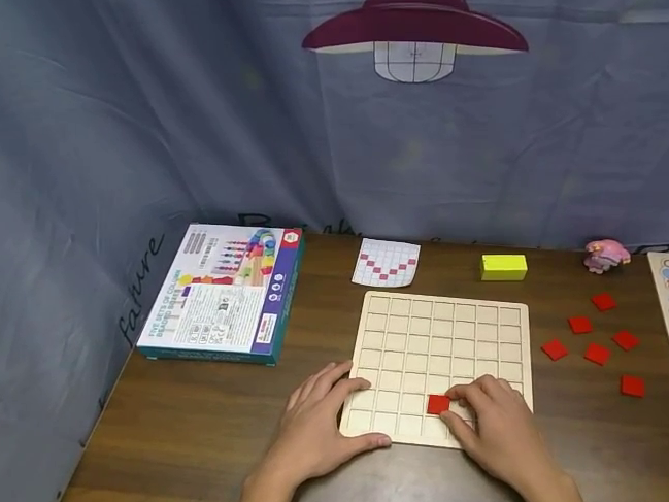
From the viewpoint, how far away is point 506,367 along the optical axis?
57.5 cm

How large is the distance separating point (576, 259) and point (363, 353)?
35.2 cm

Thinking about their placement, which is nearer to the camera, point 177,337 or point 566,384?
point 566,384

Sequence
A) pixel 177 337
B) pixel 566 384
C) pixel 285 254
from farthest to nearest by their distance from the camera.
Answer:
1. pixel 285 254
2. pixel 177 337
3. pixel 566 384

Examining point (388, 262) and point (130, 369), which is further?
point (388, 262)

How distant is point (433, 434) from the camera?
1.753 ft

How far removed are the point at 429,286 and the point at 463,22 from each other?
1.183 ft

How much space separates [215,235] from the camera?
2.383 ft

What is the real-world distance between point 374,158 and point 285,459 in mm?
389

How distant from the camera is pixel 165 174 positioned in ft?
2.290

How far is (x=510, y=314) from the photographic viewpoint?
62.4 centimetres

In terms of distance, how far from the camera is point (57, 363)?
1.685 feet

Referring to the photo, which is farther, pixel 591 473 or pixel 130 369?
pixel 130 369

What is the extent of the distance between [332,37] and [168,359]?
456mm

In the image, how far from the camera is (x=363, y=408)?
0.562m

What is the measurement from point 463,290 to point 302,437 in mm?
312

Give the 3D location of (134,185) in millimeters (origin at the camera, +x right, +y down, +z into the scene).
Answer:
(-257, -92, 681)

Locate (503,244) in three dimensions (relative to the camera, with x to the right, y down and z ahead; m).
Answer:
(0.255, -0.012, 0.711)

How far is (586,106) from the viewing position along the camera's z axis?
0.489 metres

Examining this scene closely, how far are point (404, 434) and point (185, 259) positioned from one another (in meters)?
0.396

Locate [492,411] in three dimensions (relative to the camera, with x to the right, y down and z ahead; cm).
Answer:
(16.6, 18.7, 47.8)

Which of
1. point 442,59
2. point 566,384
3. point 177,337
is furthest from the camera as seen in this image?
point 177,337

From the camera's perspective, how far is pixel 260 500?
450 millimetres
